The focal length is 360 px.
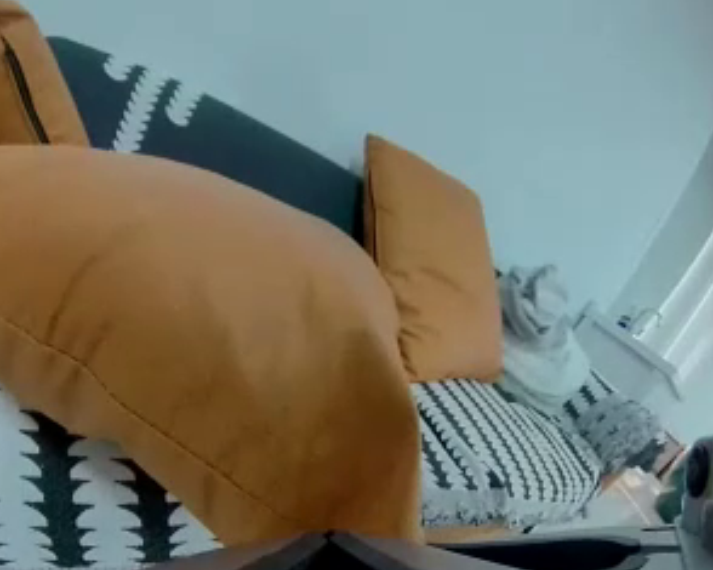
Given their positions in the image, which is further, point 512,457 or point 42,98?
point 512,457

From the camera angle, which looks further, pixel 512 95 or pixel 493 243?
pixel 493 243

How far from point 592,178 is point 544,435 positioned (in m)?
0.99

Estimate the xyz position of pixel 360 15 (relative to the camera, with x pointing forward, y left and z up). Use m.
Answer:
(0.730, -0.014, 0.588)

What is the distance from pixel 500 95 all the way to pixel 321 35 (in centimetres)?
52.0

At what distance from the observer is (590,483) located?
76.4cm

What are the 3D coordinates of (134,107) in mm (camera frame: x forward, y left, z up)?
(565, 379, 323)

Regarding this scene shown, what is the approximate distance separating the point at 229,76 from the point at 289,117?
5.94 inches

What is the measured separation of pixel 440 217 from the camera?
2.697 ft

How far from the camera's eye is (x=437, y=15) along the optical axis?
792 mm

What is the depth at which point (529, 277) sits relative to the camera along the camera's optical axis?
100.8 centimetres

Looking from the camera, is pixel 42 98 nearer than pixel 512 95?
Yes

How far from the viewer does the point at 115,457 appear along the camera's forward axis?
21.9 centimetres

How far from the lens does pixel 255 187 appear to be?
699 millimetres

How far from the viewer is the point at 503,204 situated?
1132 millimetres

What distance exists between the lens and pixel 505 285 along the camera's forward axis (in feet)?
3.44

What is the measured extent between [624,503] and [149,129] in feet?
10.15
